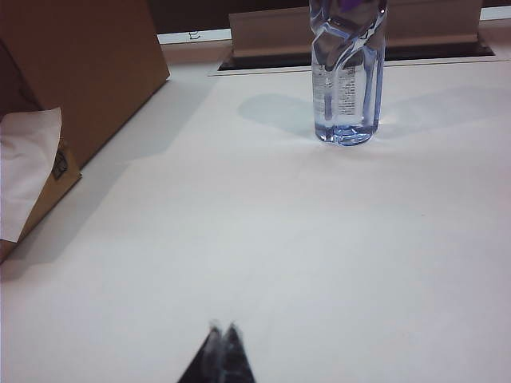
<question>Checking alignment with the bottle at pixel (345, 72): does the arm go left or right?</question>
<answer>In the photo, the bottle at pixel (345, 72) is found to the right of the gripper.</answer>
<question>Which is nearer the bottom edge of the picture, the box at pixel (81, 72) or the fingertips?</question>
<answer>The fingertips are nearer the bottom of the picture than the box at pixel (81, 72).</answer>
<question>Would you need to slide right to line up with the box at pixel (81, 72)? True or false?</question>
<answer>false</answer>
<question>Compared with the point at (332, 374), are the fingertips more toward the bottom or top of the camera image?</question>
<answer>The fingertips are nearer the top of the camera image than the point at (332, 374).</answer>
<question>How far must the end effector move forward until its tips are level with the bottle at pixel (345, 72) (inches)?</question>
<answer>Moving straight along its axis, the tool tip reaches the level of the bottle at pixel (345, 72) after 10.0 inches.</answer>
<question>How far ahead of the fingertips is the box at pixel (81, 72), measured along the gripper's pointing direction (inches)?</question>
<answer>Measured along the approach axis, the fingertips are short of the box at pixel (81, 72) by 12.4 inches.</answer>
